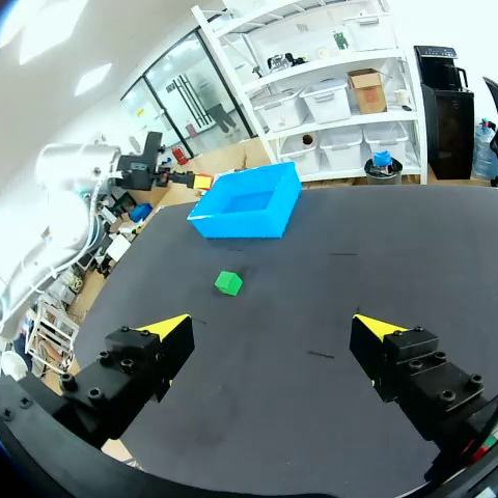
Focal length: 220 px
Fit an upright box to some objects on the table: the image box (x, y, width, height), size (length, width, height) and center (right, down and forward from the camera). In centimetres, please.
- green cube: [215, 271, 28, 25]; [3.4, 3.4, 2.7]; [-3.4, 6.3, 37.7] cm

